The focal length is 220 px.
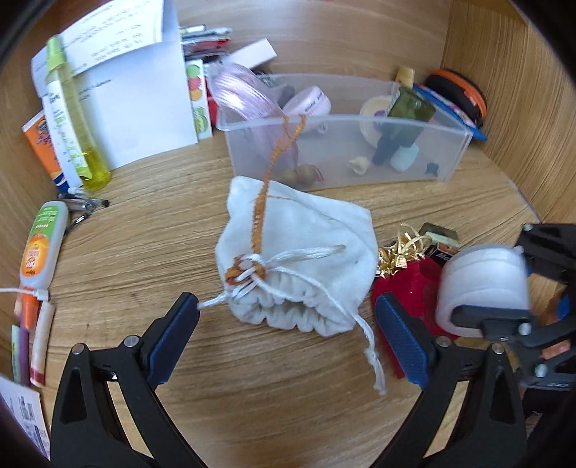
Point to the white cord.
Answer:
(216,300)

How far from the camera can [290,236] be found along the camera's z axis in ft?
0.367

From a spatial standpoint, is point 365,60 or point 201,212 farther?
point 365,60

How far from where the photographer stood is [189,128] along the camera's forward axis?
0.236m

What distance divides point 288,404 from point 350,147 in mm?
183

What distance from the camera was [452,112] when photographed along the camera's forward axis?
274mm

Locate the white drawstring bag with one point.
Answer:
(298, 245)

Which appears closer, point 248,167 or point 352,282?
point 352,282

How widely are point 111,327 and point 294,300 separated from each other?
0.136 meters

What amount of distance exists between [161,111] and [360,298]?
10.90 inches

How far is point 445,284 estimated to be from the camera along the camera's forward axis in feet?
0.322

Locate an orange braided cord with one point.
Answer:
[284,143]

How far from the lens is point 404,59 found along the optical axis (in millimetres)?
319

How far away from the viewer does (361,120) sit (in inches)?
5.57

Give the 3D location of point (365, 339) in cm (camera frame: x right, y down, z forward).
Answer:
(4.7, 6.5, 11.8)

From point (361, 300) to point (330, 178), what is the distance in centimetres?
11.8

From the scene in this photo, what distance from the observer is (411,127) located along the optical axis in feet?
0.497

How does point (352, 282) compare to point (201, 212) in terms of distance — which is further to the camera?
point (201, 212)

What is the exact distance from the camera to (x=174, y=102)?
0.202 metres

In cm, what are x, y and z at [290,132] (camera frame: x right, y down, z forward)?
(0.2, -6.8, 14.0)
